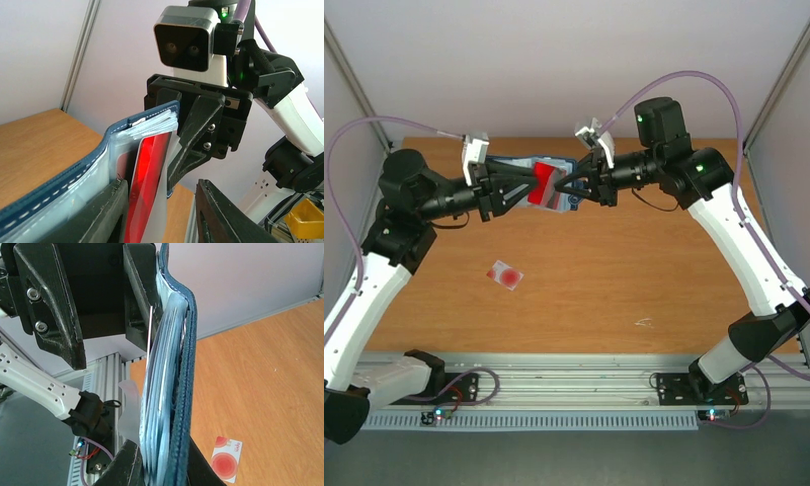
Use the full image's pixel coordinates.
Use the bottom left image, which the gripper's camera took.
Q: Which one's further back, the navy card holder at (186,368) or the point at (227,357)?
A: point at (227,357)
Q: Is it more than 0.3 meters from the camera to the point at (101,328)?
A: No.
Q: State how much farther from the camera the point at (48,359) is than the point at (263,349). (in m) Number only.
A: 0.165
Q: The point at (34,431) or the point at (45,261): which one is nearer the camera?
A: point at (45,261)
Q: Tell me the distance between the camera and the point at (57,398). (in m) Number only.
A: 0.466
